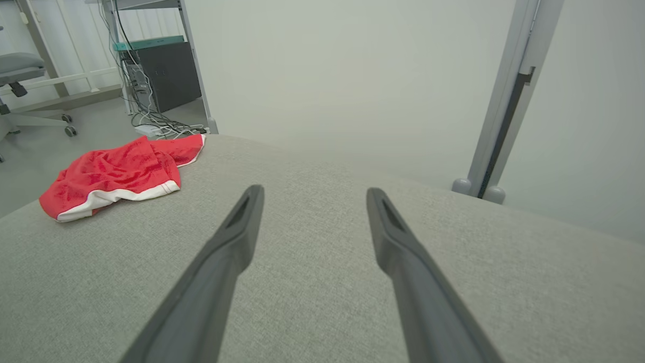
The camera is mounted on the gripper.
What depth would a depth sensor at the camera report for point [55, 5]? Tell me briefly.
Maybe 1.931 metres.
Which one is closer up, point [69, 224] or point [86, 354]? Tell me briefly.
Point [86, 354], it seems.
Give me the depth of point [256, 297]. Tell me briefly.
Point [256, 297] sits about 0.231 metres away.
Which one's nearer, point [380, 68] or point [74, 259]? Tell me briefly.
That would be point [74, 259].
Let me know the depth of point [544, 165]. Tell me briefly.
Its depth is about 0.534 metres.
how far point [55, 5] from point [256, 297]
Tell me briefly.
The distance is about 3.111 metres.
